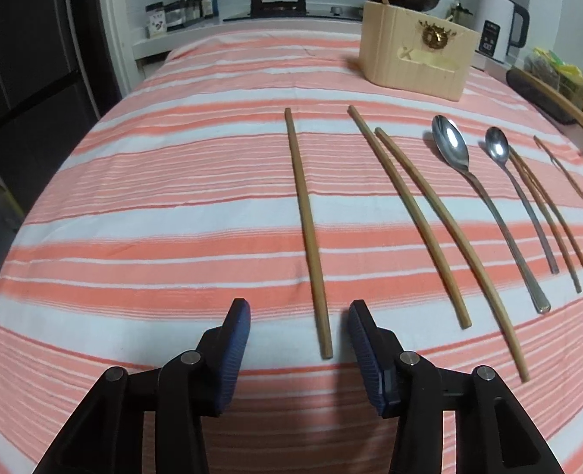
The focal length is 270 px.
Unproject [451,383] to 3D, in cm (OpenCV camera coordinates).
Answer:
(5.1, 4.7, 6.5)

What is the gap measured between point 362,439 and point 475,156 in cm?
26.7

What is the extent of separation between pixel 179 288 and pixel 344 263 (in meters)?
0.09

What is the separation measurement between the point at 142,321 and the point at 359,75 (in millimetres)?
406

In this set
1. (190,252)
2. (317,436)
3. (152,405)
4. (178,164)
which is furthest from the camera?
(178,164)

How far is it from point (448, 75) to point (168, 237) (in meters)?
0.41

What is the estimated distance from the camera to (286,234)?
0.505ft

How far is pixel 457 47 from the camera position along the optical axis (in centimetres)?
24.6

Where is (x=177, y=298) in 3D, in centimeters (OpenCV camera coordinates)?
(-6.0, 3.2, 12.8)

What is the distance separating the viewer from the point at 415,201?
0.544 ft

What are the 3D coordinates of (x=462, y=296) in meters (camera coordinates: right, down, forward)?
(0.097, 0.034, 0.126)

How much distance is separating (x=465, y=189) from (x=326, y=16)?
706 millimetres

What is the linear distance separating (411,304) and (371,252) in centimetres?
3.8

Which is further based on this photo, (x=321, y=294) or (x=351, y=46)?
(x=351, y=46)

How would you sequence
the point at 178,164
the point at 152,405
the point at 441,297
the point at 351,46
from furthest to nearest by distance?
the point at 351,46 > the point at 178,164 > the point at 441,297 > the point at 152,405

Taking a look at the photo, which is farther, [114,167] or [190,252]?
[114,167]

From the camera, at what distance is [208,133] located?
229 mm

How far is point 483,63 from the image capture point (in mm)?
517

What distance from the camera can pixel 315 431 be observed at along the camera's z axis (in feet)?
0.29

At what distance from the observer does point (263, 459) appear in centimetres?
8.1

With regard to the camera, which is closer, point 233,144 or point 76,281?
point 76,281

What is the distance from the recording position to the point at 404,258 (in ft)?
0.47

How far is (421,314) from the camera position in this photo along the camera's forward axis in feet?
0.40
